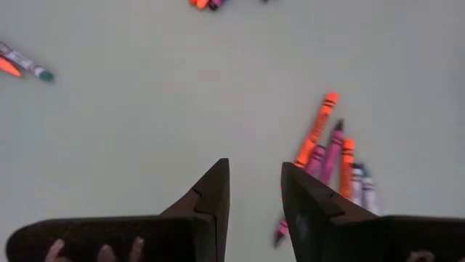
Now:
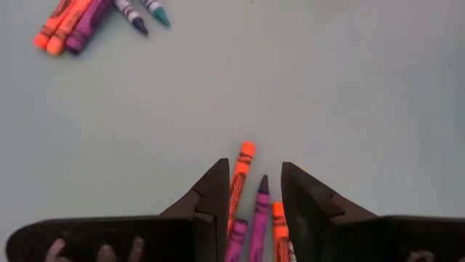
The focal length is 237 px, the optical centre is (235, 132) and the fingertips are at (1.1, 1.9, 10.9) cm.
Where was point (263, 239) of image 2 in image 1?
[334, 161]
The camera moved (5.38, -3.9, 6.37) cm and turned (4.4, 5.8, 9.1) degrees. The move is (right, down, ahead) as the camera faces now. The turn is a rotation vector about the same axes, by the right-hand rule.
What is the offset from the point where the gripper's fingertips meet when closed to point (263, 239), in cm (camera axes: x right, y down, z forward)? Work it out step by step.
In image 1: (334, 161)
Lens distortion: small
Corrected for the turn = (334, 161) rotated by (-4.4, -5.8, -9.1) degrees = (312, 164)
Shift in y = 164 − 239 = -75 px
Pixels from centre = 164 − 132 = 32 px
Depth = (focal length × move down − pixels from centre × move ahead) ÷ shift = (237 × (-3.9) − 32 × 6.37) ÷ (-75) = (-924.3 − 203.84) ÷ (-75) = -1128.14 ÷ (-75) = 15.0 cm
Right of the camera = (x − centre x) × depth ÷ focal length = (263 − 235) × 15.0 ÷ 237 = 1.8 cm
Down from the camera = (y − centre y) × depth ÷ focal length = (239 − 132) × 15.0 ÷ 237 = 6.8 cm
Offset = (right, down, depth) − fingertips = (1.8, 6.8, 15.0) − (1.1, 1.9, 10.9) = (0.7, 4.9, 4.1) cm
Is that point where the fingertips would close? no
